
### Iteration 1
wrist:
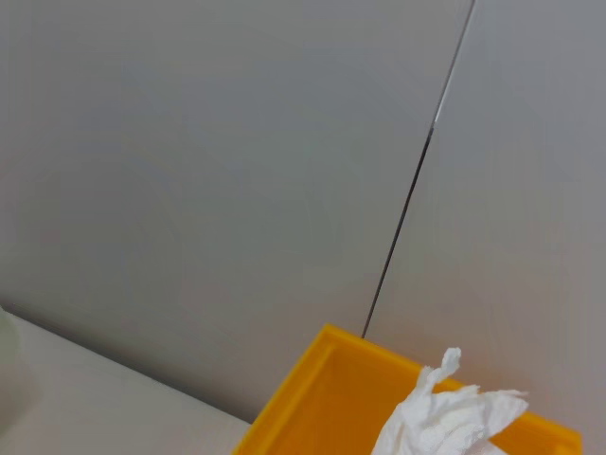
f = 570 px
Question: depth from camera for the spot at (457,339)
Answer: 0.328 metres

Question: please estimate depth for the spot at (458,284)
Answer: 0.314 metres

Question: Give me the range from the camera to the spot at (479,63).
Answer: 0.274 metres

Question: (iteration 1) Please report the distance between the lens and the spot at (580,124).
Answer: 0.266 metres


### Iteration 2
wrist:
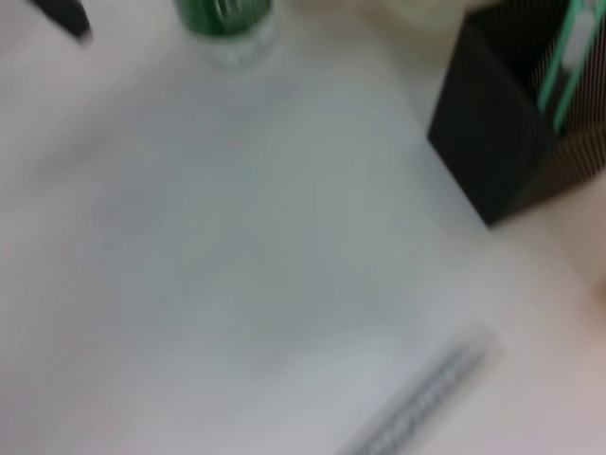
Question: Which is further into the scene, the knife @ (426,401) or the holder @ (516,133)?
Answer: The knife

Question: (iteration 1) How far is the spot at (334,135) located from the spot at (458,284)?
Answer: 0.106 metres

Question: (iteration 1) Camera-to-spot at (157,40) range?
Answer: 0.332 metres

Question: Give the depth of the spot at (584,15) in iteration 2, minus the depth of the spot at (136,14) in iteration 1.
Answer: -0.074 metres

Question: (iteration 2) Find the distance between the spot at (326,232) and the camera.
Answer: 0.334 metres

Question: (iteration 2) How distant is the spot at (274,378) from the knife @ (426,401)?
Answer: 0.079 metres

